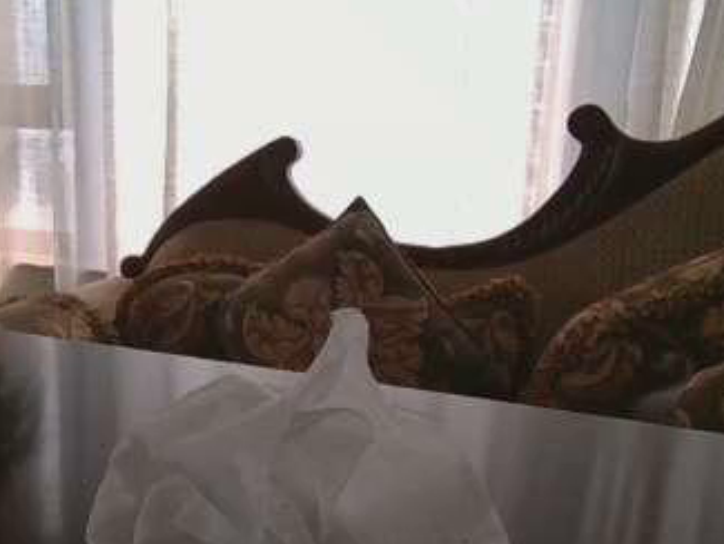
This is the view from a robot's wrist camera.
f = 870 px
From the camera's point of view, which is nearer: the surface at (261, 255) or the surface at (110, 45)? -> the surface at (261, 255)
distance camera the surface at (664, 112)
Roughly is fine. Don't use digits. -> seven feet
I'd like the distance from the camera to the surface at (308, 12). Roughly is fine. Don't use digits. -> seven feet
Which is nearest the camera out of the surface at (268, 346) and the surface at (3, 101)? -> the surface at (268, 346)
